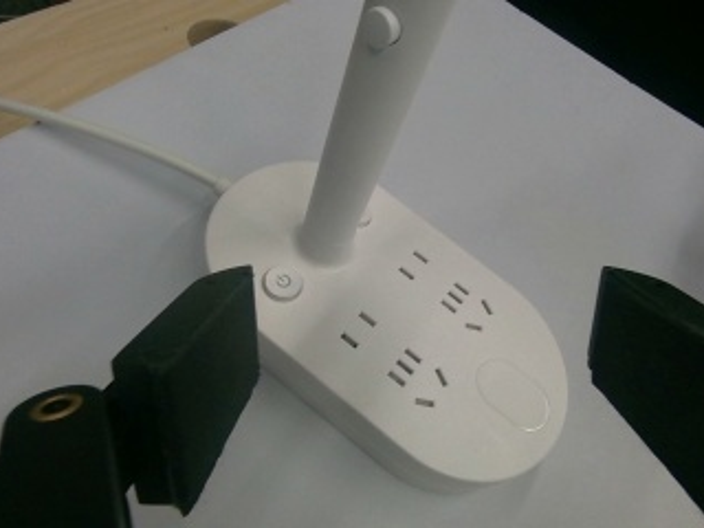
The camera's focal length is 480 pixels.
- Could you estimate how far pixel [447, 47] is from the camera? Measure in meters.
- 0.380 m
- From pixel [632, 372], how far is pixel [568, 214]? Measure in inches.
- 10.0 in
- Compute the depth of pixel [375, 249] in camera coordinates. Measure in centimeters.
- 22.0 cm
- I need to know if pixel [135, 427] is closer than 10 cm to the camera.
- yes
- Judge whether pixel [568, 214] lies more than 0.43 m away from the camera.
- no
